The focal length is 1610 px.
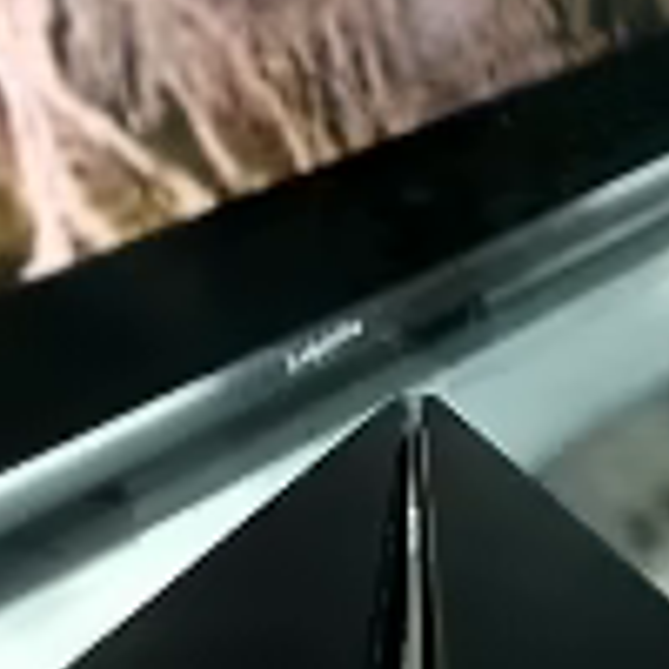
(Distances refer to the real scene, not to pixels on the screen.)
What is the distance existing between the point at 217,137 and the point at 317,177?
0.03 meters

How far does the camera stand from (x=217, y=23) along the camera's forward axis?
43.2 cm

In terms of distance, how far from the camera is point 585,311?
48.9 cm

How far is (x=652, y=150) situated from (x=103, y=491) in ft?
0.75

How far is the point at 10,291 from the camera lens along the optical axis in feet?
1.31

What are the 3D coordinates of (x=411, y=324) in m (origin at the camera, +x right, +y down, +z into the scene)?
(0.022, -0.003, 0.468)

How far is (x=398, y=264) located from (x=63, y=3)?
0.13 m

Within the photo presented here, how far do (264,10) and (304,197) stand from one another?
53mm

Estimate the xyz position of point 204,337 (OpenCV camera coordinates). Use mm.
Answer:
(-35, 1, 432)

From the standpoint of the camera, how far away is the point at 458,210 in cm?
48.4

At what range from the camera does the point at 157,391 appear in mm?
424

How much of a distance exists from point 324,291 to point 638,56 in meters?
0.15

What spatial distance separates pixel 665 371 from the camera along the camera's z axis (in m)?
0.50

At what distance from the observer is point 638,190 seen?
524 mm

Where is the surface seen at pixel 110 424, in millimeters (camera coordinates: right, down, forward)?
(-57, 23, 413)

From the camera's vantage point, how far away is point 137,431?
418 mm

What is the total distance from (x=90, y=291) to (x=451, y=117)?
0.13m

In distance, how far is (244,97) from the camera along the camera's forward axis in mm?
437
